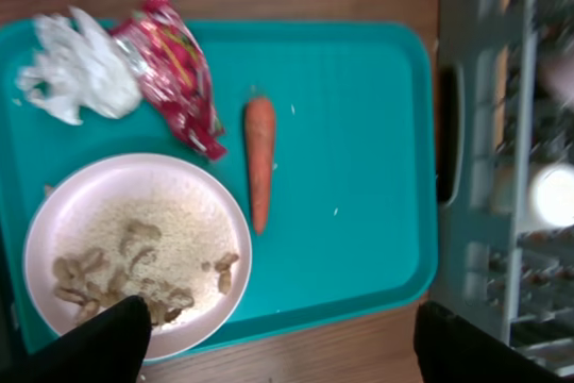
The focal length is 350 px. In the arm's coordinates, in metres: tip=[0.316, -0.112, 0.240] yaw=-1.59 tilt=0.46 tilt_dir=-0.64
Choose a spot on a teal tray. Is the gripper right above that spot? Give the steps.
Teal tray: pixel (344, 262)
Going straight down, the gripper lands at: (211, 207)
Gap right in the picture ≈ 0.144 m
Gap up in the picture ≈ -0.065 m
Picture right, in the arm's axes = (cos(yaw), sin(yaw)) = (cos(-1.59), sin(-1.59)) = (-0.019, -1.000)
Picture up, in the arm's axes = (-sin(yaw), cos(yaw)) = (1.000, -0.019)
Move = gap right × picture right + gap up × picture up = 0.144 × (-0.019, -1.000) + (-0.065) × (1.000, -0.019) = (-0.068, -0.143) m
Goal = tip + move = (0.316, -0.112) + (-0.068, -0.143) = (0.248, -0.255) m
Distance to move = √((-0.068)² + (-0.143)²) = 0.158 m
Lined up (within 0.02 m)? 0.158 ≥ 0.02, so no
